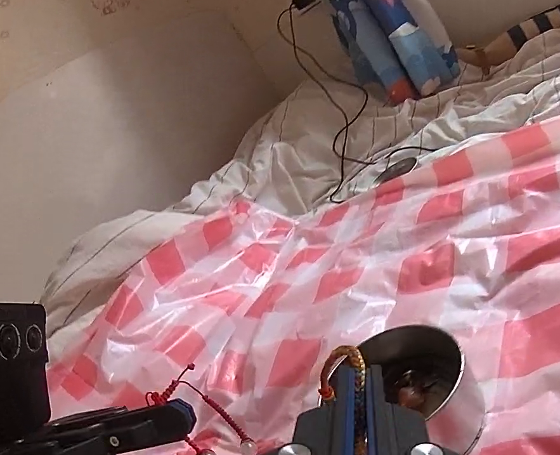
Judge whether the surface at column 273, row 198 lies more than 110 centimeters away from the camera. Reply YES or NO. NO.
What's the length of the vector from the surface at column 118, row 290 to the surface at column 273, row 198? Approx. 38.6 centimeters.
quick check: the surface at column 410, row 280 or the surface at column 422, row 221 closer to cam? The surface at column 410, row 280.
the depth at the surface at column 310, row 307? Approx. 42.4 centimeters.
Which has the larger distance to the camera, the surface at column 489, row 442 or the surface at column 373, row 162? The surface at column 373, row 162.
